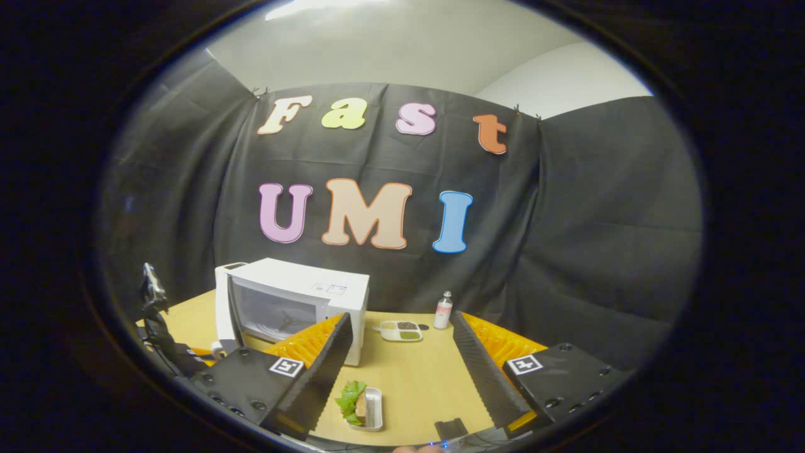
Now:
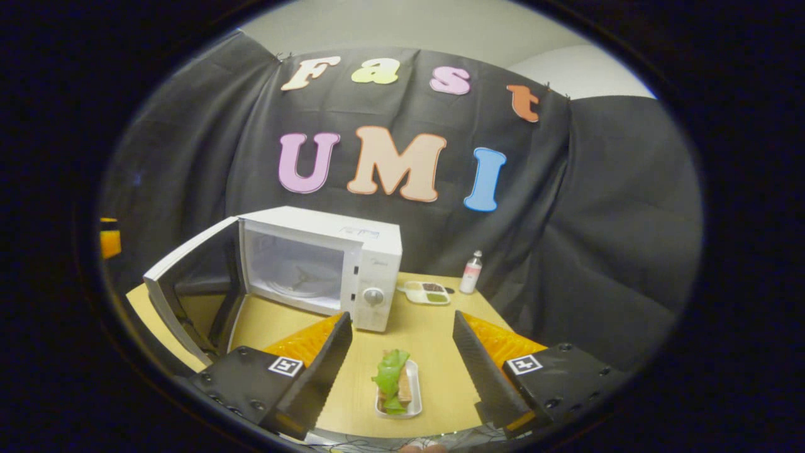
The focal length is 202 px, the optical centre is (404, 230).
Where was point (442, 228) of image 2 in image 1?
[413, 270]
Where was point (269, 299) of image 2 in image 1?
[260, 338]
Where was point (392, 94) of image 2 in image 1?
[359, 141]
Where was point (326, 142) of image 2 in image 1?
[300, 194]
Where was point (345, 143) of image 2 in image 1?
[317, 195]
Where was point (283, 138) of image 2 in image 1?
[261, 188]
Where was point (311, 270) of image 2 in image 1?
[294, 315]
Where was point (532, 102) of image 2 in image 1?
[499, 131]
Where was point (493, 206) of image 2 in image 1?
[462, 247]
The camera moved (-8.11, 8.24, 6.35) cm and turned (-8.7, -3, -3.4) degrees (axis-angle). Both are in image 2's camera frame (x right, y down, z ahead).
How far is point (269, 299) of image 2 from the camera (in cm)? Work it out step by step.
Match in image 1: (260, 338)
Lens distortion: too large to triangulate
Estimated depth ≈ 46.1 cm
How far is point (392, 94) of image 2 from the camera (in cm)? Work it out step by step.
Match in image 1: (359, 141)
Lens distortion: too large to triangulate
Estimated depth ≈ 69.1 cm
